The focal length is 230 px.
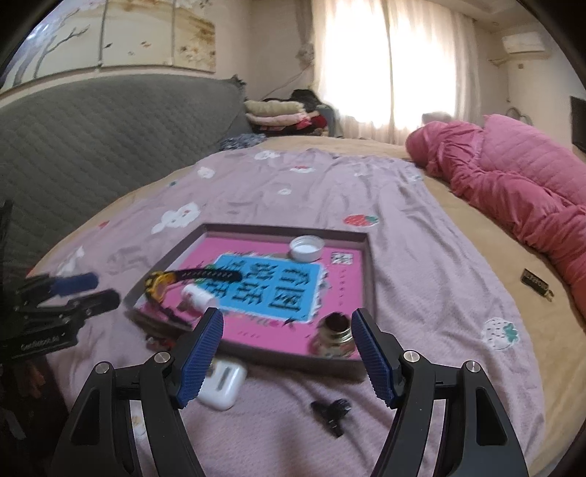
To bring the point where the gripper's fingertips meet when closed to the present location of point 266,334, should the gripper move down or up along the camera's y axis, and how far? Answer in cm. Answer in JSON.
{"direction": "down", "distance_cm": 5.4}

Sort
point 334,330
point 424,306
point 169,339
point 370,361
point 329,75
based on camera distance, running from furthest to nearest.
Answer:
point 329,75, point 424,306, point 169,339, point 334,330, point 370,361

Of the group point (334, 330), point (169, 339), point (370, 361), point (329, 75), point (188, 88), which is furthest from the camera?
point (329, 75)

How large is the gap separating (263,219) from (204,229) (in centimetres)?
13.3

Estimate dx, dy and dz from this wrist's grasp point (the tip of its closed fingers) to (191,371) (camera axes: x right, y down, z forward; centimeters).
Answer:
(-4.0, 1.1, -5.5)

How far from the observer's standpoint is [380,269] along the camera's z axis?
312mm

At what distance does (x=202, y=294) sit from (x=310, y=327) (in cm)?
13.3

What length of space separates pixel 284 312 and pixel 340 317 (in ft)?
0.256

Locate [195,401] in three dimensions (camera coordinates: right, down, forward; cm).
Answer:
(-9.3, 15.0, 17.6)

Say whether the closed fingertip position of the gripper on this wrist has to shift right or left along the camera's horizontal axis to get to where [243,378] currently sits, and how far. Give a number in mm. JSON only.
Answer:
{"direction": "left", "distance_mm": 47}

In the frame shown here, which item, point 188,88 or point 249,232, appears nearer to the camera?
point 249,232

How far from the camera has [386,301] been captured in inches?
10.60

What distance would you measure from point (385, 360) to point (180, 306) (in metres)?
0.271

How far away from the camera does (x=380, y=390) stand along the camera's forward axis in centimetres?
7.1

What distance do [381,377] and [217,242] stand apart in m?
0.379

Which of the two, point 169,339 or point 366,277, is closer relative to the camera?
point 169,339

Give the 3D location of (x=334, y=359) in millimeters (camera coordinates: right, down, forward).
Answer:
(38, 92, 174)

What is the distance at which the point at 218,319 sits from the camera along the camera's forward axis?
0.113 metres

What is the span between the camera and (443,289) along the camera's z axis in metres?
0.273

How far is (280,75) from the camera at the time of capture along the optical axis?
219.6 centimetres

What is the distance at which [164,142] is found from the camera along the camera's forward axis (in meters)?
0.908

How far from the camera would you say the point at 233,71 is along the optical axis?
171.3cm

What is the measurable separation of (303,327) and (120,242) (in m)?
0.451

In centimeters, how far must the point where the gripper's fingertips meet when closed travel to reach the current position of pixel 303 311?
13.8

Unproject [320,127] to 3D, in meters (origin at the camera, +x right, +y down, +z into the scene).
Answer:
(0.332, -1.305, 2.106)

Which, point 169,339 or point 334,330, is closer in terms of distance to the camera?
point 334,330

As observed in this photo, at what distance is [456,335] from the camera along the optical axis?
0.209 metres
